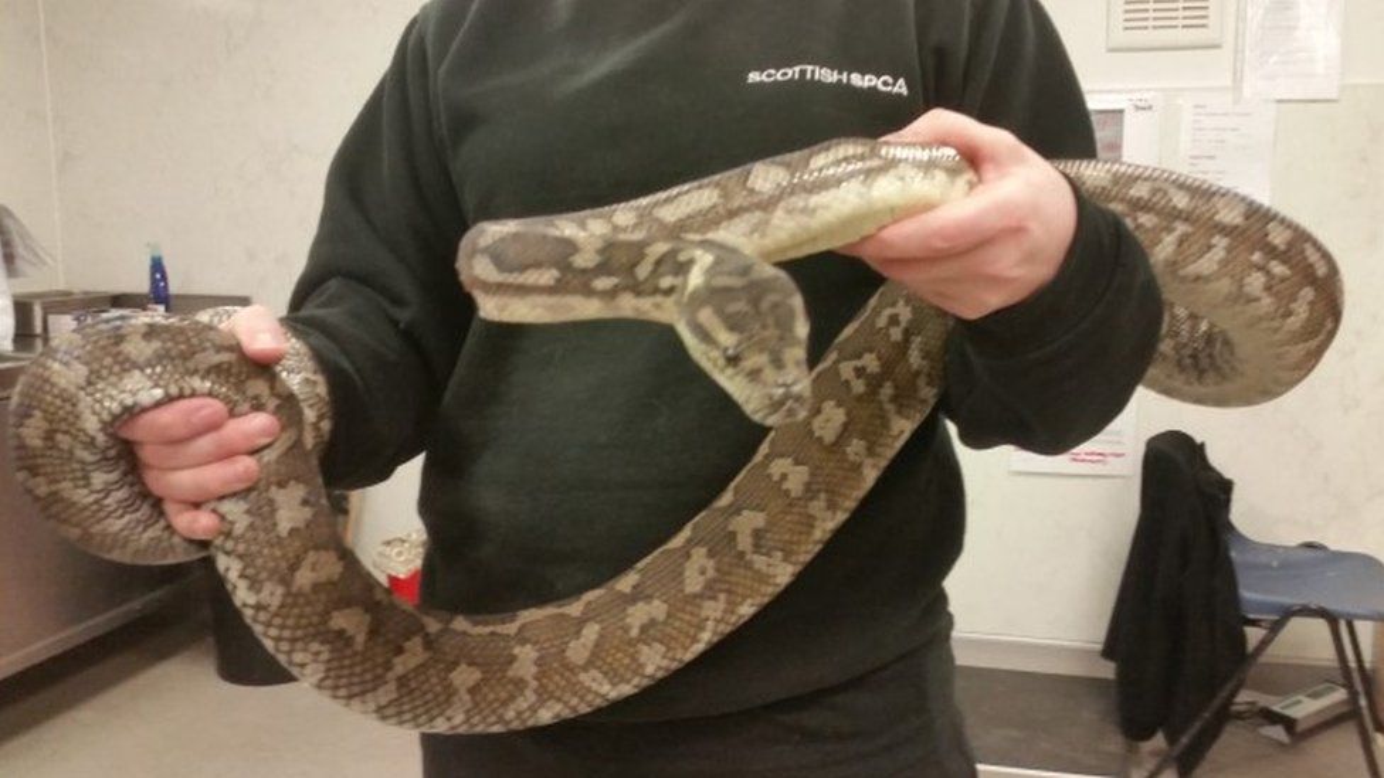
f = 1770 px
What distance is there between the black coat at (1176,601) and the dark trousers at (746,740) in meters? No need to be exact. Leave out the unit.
1.5
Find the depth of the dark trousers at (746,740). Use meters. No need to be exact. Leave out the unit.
1.2
